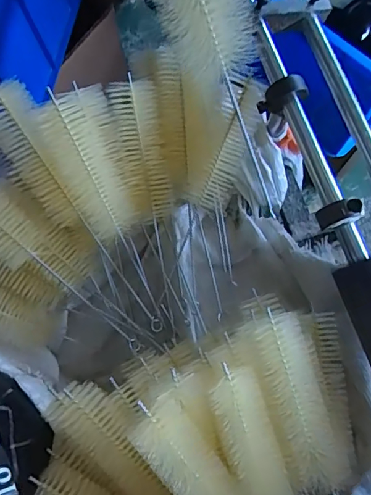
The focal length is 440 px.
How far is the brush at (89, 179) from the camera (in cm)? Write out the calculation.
Edge pixels: (66, 92), (108, 251)
Actual size across the view ~ 13.7 cm
Size in the image = sqrt((108 - 66)**2 + (251 - 92)**2) = 164 px
Distance = focal length * actual size / size in the image = 440 * 13.7 / 164 = 36.8 cm
